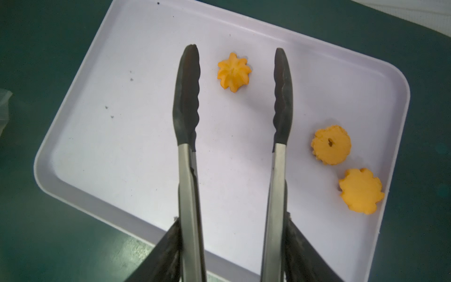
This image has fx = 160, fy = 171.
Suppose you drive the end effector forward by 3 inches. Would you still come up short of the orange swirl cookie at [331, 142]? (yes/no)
yes
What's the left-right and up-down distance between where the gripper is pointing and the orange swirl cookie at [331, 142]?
Translate 4.4 inches to the right and 0.1 inches up.
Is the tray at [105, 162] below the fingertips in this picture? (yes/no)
No.
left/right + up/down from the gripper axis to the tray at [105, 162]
To center the tray at [105, 162] on the tool axis, the gripper moves 6.3 inches to the left and 1.0 inches down.
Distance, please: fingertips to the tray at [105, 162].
7.5 inches, roughly.
